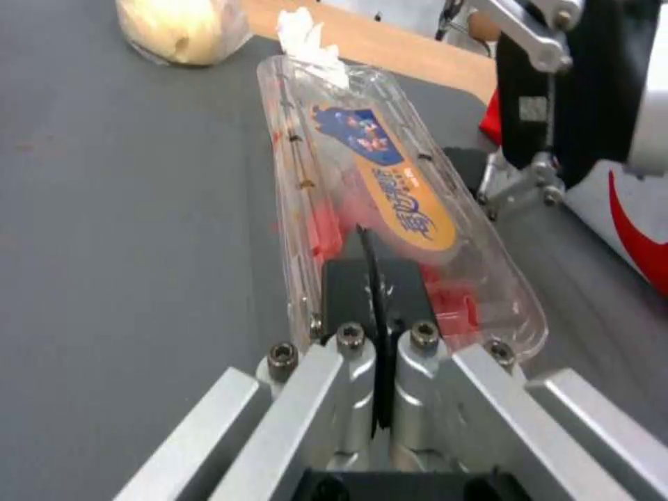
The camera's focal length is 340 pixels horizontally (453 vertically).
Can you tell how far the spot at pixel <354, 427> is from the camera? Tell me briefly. Roughly 9 cm.
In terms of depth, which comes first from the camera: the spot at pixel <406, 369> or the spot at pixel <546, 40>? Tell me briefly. The spot at pixel <406, 369> is the nearer one.
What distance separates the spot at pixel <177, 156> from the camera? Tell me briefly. Roughly 20 cm.
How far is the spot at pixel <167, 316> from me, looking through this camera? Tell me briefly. Estimated at 14 cm.
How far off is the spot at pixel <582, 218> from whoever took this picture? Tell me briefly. Approximately 30 cm.
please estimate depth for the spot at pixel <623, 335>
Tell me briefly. Estimated at 21 cm.
